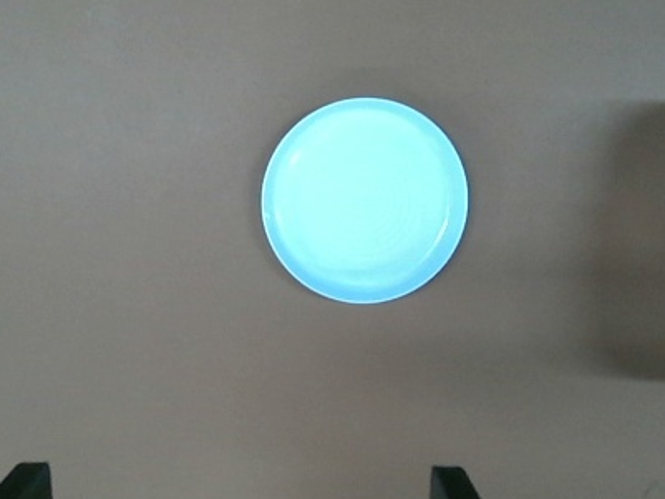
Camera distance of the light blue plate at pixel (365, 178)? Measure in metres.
Approx. 0.592 m.
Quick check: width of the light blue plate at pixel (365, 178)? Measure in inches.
Approx. 7.3 in.
